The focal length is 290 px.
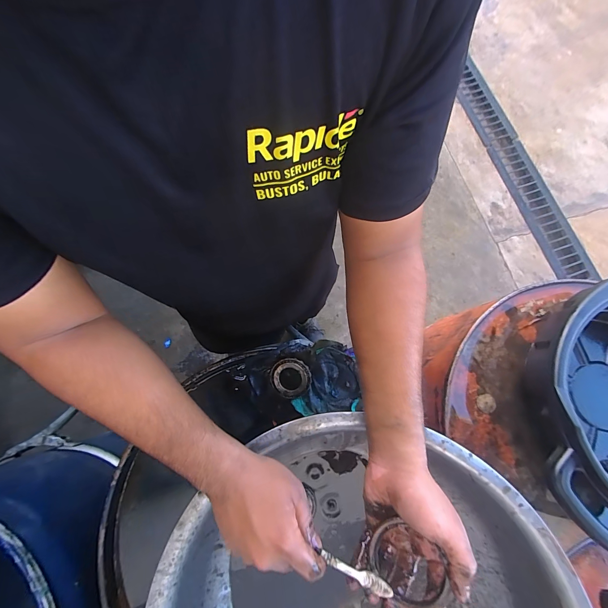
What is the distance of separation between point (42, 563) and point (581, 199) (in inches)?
102.29

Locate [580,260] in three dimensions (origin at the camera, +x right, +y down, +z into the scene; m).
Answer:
(1.542, -0.241, 1.603)

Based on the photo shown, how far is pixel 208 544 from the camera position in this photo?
0.417 metres

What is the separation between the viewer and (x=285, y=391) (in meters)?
0.503

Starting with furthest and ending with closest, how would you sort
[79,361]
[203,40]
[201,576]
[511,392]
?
[511,392] → [201,576] → [79,361] → [203,40]

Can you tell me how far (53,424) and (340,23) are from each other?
1.038 metres

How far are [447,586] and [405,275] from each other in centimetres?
30.2

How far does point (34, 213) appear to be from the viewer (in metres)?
0.184

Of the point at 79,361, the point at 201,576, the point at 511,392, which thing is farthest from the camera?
the point at 511,392

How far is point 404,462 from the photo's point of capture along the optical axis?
295 mm

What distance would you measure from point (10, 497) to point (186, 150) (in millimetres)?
703

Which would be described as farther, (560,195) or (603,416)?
(560,195)

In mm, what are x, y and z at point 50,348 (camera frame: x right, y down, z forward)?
(-243, 43, 275)

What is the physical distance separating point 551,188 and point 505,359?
1749mm

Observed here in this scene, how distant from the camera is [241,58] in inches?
6.26

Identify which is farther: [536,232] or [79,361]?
[536,232]

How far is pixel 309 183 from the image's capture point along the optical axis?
229mm

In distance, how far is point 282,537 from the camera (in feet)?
0.888

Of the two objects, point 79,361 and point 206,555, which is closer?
point 79,361

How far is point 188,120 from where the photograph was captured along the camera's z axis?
0.566 ft

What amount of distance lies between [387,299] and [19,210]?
309mm

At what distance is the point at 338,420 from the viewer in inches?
15.26

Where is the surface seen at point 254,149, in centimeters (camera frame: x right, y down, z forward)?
(-3.4, -10.5, 19.6)
